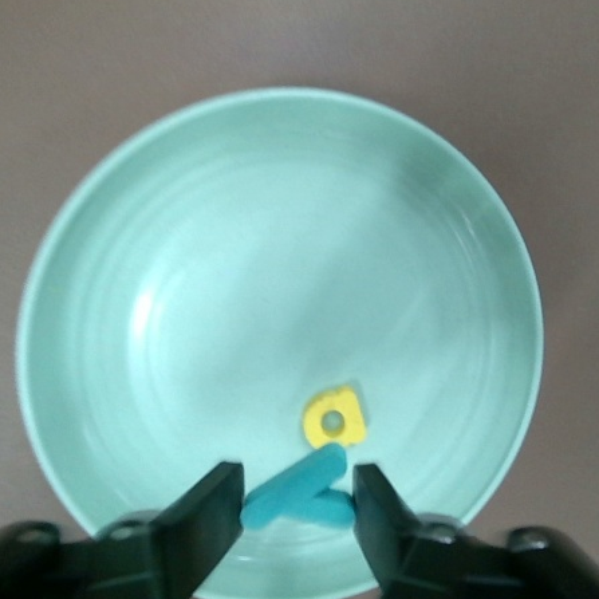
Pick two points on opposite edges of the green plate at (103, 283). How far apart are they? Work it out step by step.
Physical size ~ 19.4 cm
Opposite edges: (19, 315), (537, 300)
Size in pixels = sqrt((537 - 19)**2 + (315 - 300)**2) = 518 px
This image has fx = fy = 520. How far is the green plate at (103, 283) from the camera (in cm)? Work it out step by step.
Depth = focal length * physical size / size in pixels = 520 * 19.4 / 518 = 19.5 cm
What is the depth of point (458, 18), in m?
0.217
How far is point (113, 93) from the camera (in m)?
0.195
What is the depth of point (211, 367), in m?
0.207
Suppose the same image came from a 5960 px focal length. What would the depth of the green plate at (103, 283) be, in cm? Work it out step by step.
Depth = focal length * physical size / size in pixels = 5960 * 19.4 / 518 = 223.2 cm
